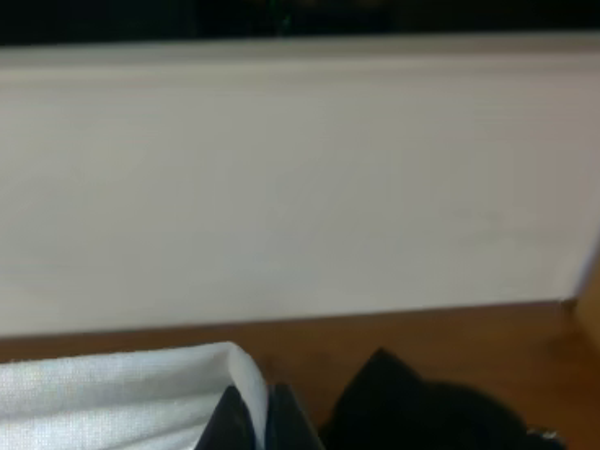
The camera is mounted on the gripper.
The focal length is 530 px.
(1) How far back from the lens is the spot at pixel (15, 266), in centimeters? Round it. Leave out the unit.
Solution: 64
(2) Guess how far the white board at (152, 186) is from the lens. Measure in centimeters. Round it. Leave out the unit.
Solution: 61
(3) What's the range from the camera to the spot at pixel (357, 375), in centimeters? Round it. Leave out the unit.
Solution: 68
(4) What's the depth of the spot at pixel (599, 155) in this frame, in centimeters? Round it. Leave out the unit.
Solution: 68
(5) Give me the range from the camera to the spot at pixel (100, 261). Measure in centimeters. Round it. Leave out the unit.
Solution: 65
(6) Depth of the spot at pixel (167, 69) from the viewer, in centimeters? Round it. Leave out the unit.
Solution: 53
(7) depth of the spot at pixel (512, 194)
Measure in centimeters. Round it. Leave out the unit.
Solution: 69
